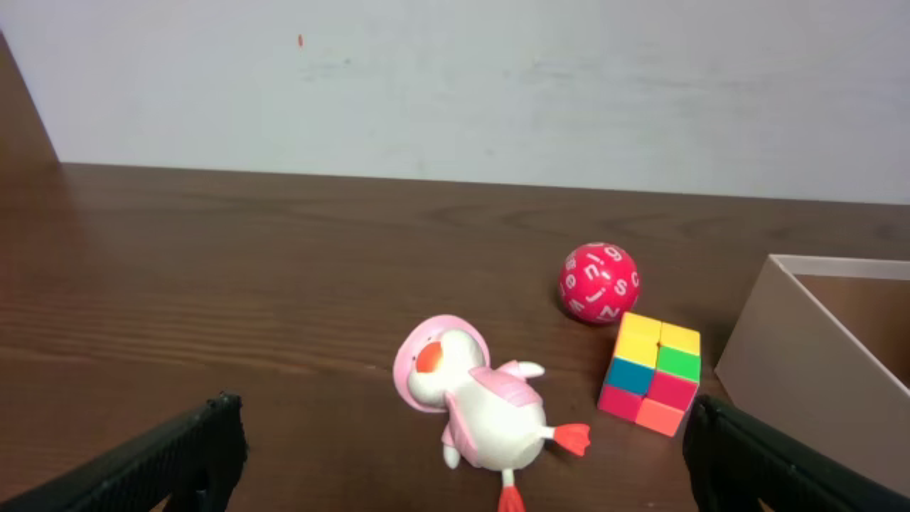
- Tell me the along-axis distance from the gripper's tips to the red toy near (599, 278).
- Around 23.2 cm.
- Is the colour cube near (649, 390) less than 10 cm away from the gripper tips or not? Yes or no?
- No.
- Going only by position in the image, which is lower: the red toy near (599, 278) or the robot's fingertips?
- The robot's fingertips.
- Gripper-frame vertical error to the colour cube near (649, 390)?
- Down 12.2 cm.
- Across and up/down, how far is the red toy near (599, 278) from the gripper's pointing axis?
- Right 10.5 cm and down 9.4 cm.
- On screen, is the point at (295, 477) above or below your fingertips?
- Below.
